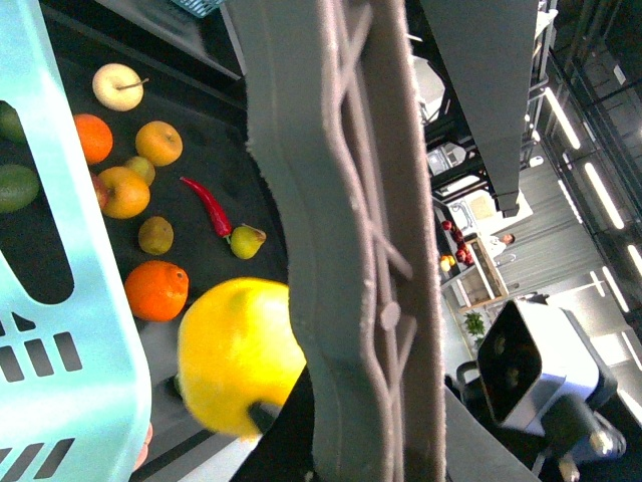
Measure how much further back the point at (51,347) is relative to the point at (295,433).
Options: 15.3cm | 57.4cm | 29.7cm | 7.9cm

15.3cm

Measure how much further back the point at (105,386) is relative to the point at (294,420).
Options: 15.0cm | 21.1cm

15.0cm

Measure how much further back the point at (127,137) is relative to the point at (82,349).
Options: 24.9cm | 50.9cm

50.9cm

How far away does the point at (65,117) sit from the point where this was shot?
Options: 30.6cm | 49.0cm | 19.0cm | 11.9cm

19.0cm

